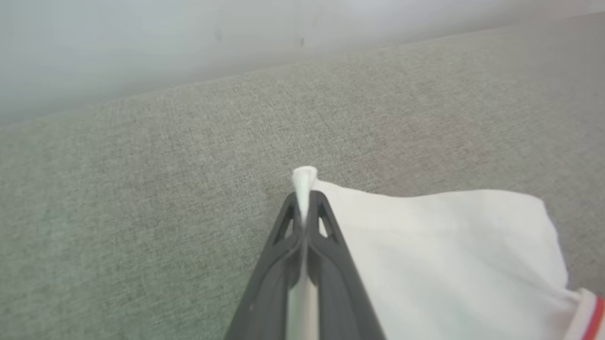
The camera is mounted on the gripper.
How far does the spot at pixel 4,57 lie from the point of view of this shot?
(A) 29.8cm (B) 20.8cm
(B)
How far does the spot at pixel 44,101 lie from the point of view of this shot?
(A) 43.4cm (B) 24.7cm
(B)
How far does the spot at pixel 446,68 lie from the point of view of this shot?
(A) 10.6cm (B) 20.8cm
(B)
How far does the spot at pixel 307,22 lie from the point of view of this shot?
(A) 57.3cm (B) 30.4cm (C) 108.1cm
(B)
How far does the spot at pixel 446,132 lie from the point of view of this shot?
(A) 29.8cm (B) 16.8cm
(B)
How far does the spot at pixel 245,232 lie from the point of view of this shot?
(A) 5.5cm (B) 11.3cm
(B)
